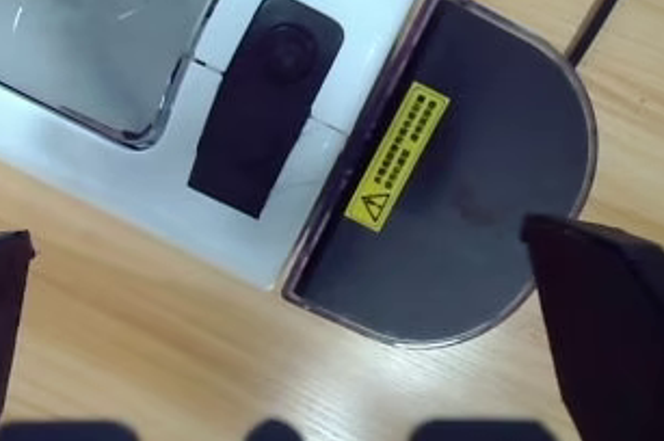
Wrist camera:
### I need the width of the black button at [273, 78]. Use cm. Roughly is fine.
About 2 cm

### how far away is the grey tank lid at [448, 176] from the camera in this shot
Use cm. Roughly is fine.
About 20 cm

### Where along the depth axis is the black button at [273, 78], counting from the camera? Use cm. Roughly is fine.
About 14 cm

